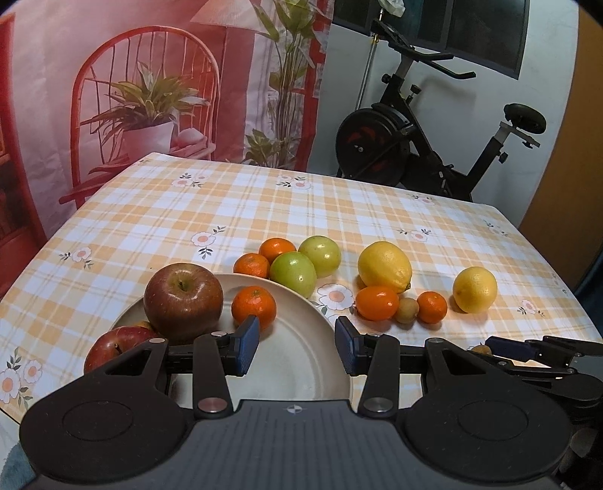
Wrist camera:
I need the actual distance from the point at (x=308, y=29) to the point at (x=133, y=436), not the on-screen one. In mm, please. About 1091 millimetres apart.
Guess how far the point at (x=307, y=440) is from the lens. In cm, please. Roughly 4.9 centimetres.
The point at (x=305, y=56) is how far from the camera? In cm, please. I'd say 82.2 centimetres.
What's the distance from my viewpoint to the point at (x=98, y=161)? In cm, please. It's 49.2 centimetres away.
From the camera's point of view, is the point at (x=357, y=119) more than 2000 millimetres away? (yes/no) No.
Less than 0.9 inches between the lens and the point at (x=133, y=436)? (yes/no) No.
